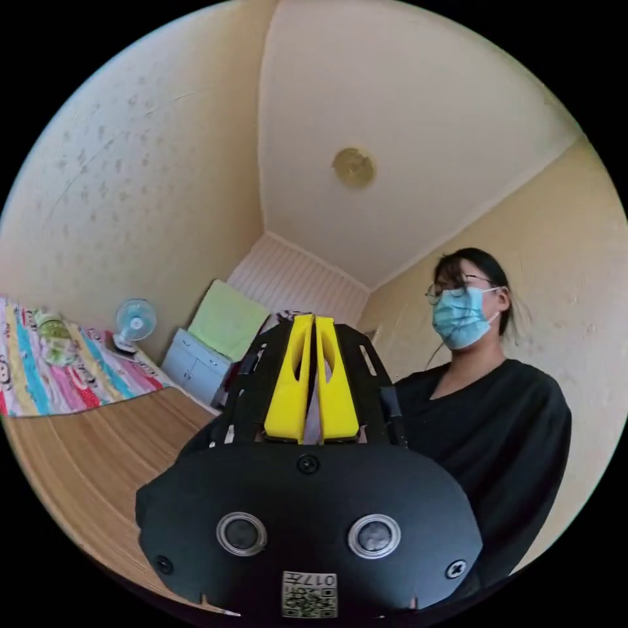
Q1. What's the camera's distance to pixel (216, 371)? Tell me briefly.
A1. In camera coordinates, pixel (216, 371) has a depth of 1.95 m.

